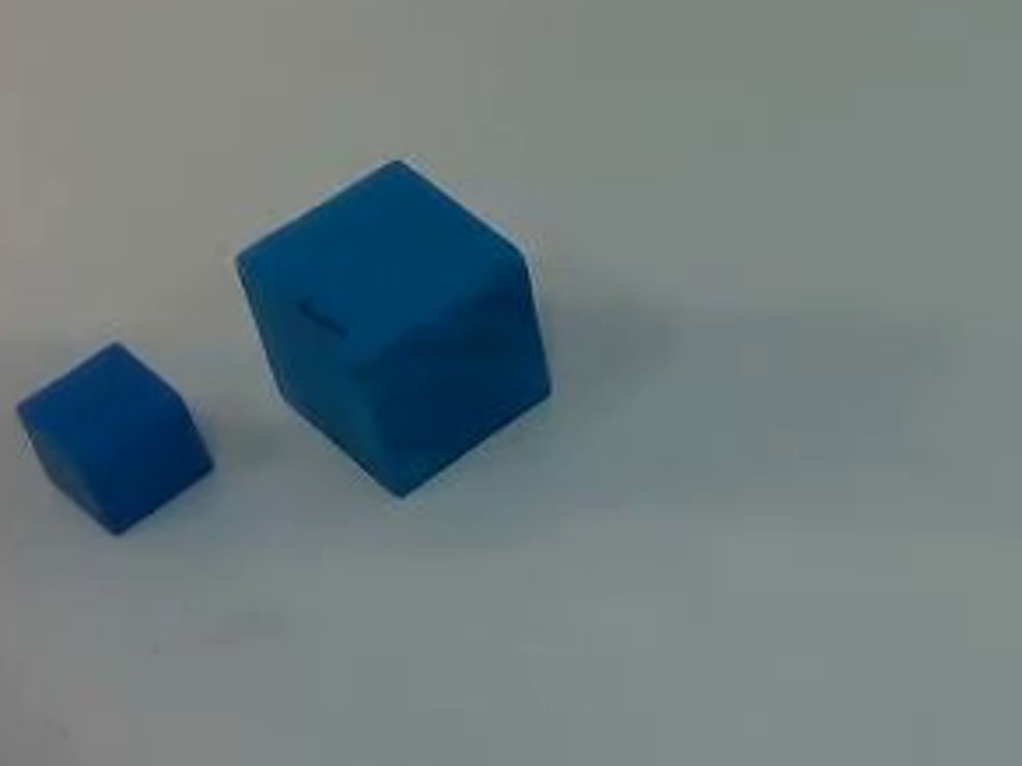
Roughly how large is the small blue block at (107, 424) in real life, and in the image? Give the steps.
Actual size ≈ 3.7 cm
Edge pixels: (72, 372), (161, 506)
Apparent size = √((161 - 72)² + (506 - 372)²) = 161 px
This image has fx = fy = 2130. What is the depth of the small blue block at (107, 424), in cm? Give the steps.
Distance from the camera = focal length · actual size / apparent size = 2130 · 3.7 / 161 = 49.0 cm
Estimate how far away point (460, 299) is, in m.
0.488
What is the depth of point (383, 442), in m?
0.497
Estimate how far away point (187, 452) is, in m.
0.511
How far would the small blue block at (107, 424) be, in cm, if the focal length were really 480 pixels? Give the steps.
Distance from the camera = focal length · actual size / apparent size = 480 · 3.7 / 161 = 11.0 cm
